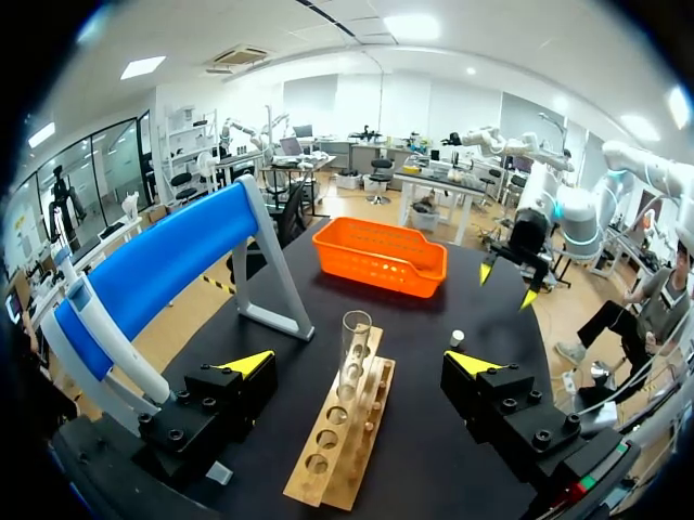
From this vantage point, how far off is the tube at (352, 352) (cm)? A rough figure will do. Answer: 17 centimeters.
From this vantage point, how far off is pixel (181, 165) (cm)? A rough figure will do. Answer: 293 centimeters.
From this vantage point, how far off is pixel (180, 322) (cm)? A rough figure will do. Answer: 128 centimeters.
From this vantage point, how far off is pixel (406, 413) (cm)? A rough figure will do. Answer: 28 centimeters.
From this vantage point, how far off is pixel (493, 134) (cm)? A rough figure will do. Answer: 186 centimeters.
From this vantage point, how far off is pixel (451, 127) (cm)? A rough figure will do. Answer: 383 centimeters.
